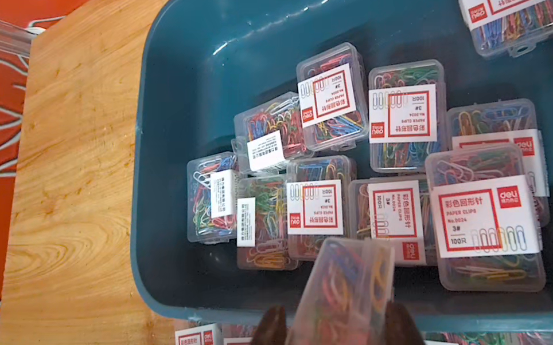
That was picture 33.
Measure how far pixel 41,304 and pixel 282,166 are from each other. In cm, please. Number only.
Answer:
43.3
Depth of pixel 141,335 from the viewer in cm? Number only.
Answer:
45.5
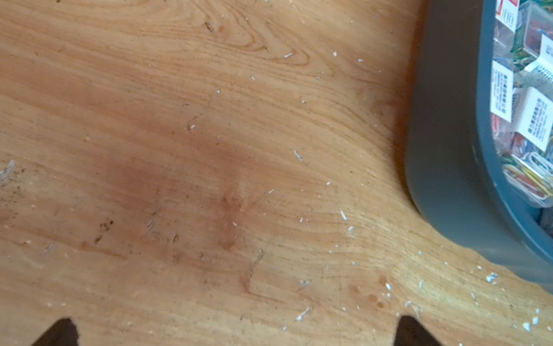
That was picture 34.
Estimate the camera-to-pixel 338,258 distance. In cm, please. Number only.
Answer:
20.6
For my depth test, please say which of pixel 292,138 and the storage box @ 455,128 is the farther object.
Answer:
pixel 292,138
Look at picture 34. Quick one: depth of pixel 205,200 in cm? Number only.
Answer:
18.3
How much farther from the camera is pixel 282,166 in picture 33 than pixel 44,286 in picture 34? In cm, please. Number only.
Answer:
17.6
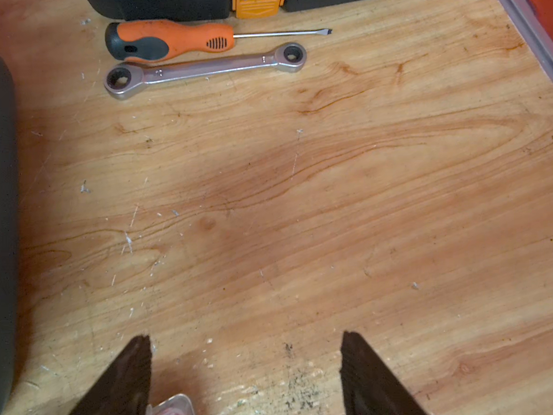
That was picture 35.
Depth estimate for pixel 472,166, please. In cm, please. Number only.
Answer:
22.0
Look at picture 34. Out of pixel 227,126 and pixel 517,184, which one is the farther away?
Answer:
pixel 517,184
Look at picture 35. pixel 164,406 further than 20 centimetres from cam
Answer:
No
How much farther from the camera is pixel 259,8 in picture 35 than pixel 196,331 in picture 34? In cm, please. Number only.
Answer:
3.8
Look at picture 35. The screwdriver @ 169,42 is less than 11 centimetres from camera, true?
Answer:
No
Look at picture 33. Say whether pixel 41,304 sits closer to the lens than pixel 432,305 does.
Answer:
No
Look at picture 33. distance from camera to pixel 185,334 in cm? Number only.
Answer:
37.5
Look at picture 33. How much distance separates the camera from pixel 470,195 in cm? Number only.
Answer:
20.0
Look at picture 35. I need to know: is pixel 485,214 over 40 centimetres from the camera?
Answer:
No
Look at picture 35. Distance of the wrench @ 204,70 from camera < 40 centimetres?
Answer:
Yes
